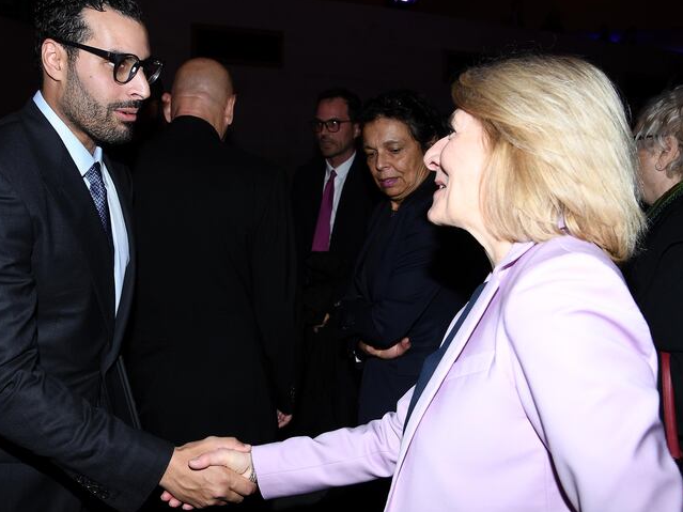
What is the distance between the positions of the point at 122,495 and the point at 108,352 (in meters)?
0.36

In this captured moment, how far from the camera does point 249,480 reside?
1.71m

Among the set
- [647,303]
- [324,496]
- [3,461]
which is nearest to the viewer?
[3,461]

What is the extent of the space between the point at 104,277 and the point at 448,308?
1.34m

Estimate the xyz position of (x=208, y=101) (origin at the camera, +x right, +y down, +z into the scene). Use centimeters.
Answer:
(-54, -63, 244)

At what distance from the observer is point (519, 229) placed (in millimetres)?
1153

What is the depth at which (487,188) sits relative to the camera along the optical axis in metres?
1.20

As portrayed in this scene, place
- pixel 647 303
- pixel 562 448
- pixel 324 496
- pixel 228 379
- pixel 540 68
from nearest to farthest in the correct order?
pixel 562 448, pixel 540 68, pixel 647 303, pixel 228 379, pixel 324 496

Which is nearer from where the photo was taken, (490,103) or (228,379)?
(490,103)

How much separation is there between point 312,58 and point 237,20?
104 cm

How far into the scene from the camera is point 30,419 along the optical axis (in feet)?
4.57

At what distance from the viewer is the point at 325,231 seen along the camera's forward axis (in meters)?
4.13

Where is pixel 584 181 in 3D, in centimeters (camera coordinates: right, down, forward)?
(42, -13, 109)

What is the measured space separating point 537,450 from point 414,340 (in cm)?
135

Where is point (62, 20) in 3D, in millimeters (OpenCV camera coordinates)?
(-744, -628, 1593)

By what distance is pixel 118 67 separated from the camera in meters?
1.61

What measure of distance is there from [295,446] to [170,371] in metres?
0.88

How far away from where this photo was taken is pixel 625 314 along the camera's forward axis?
0.95 metres

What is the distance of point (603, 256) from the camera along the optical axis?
1.06 metres

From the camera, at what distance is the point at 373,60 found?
7861 millimetres

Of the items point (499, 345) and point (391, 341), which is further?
point (391, 341)

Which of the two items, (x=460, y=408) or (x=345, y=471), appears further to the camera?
(x=345, y=471)

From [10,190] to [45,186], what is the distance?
0.31ft
